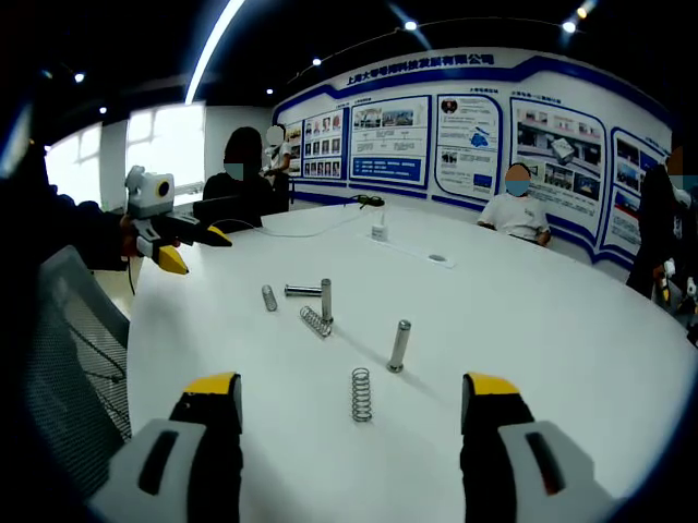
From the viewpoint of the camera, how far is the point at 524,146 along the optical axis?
1.34m

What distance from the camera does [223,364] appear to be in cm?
19.7

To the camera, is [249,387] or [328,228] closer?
[249,387]

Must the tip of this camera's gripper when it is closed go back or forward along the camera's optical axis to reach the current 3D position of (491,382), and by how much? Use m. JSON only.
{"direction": "back", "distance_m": 0.036}

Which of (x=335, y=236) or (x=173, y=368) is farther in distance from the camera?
(x=335, y=236)

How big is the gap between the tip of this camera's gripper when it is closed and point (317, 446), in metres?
0.08

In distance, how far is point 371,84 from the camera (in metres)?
2.21

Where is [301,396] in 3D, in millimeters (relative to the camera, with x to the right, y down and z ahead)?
(-45, 112, 178)

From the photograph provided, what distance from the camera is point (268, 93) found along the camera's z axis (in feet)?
10.58

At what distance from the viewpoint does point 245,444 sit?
124 mm

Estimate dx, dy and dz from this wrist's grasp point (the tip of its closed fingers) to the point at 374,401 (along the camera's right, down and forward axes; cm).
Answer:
(1.5, 5.3, 5.1)

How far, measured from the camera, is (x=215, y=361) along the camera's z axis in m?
0.20

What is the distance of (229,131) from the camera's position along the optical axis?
359.4cm

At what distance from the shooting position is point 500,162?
1576 mm

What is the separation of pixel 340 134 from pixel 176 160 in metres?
3.20

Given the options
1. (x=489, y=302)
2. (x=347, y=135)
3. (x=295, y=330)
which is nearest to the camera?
(x=295, y=330)

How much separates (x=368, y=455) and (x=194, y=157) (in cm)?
499.7

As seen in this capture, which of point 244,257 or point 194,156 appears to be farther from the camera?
point 194,156

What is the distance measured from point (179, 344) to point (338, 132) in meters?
3.34

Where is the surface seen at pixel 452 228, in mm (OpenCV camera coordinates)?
(380, -158, 810)

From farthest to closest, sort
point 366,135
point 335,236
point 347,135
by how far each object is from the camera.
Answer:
point 347,135 → point 366,135 → point 335,236

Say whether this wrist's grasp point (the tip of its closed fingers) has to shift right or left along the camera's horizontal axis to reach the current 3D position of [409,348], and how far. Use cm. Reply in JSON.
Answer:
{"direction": "right", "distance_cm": 6.0}

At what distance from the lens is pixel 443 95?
168.3cm

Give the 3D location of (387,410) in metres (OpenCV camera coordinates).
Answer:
(0.030, 0.120, 0.168)

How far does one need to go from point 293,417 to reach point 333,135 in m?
3.48

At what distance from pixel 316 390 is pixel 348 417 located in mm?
40

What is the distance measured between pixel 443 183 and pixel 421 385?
89.80 inches
